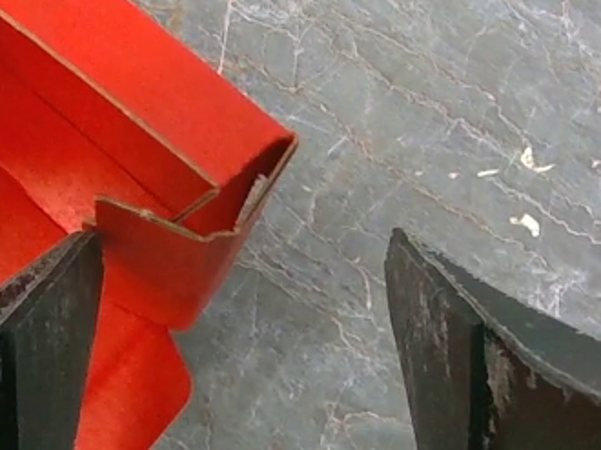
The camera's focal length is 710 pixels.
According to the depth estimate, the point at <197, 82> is 13.6 centimetres from the camera.
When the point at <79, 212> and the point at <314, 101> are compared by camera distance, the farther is the point at <314, 101>.
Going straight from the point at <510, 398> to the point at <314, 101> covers 18.3 centimetres.
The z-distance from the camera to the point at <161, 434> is 20.5 centimetres.
